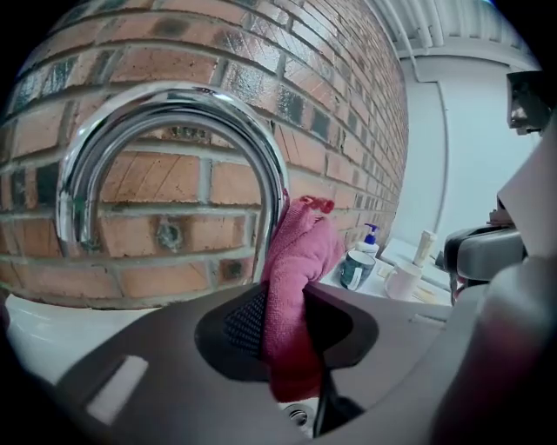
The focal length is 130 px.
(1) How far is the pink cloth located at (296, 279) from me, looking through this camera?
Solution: 8.9 cm
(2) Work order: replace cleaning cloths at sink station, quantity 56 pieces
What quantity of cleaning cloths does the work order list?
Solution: 56 pieces
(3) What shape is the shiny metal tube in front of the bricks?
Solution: It is curved into an arch, like an upside-down U.
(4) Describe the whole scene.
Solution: A dark gripper is holding a cloth in front of a shiny, curved metal faucet. Behind it is a brick wall, with a white wall off to the right. A few containers, including a bottle with a blue pump top, stand near the brick wall.
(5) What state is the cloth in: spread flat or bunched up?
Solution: Bunched up and hanging down
